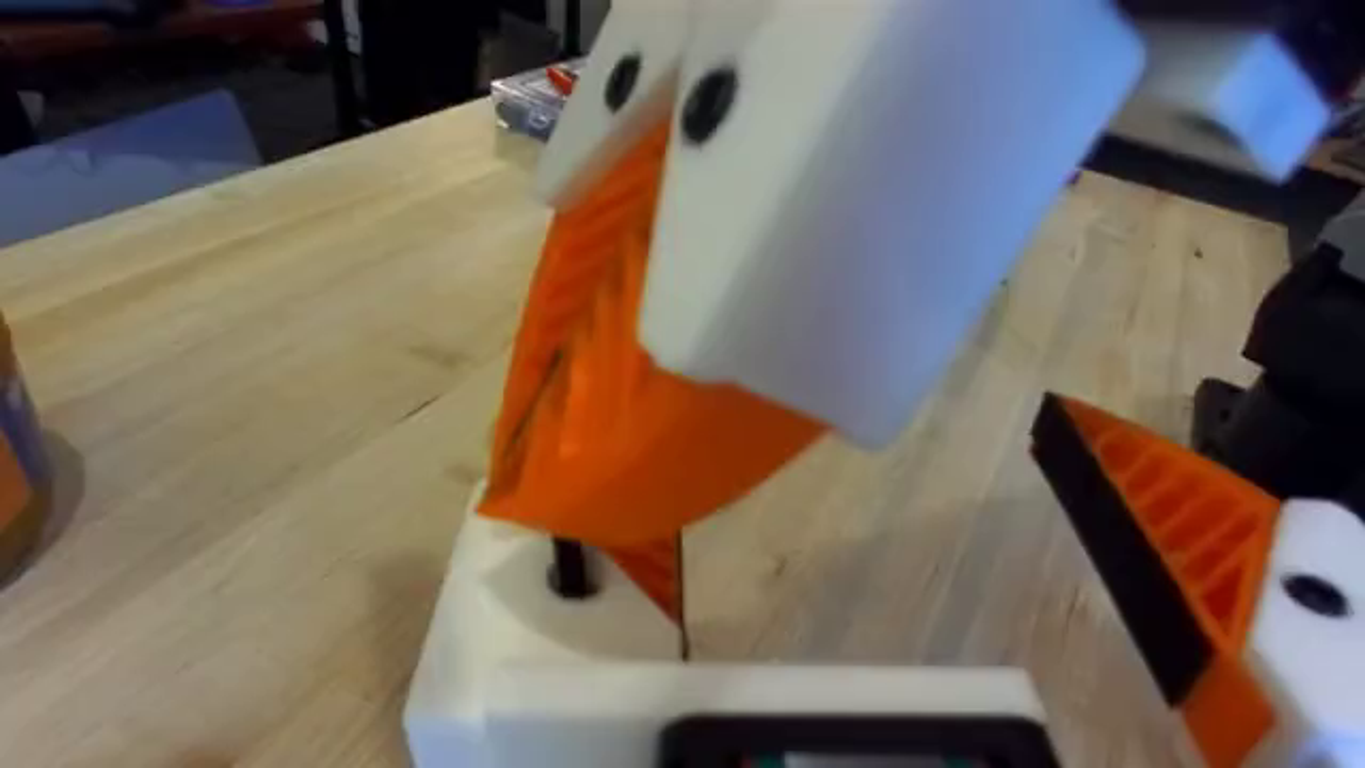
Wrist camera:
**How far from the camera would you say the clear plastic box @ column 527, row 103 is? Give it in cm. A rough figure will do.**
73 centimeters

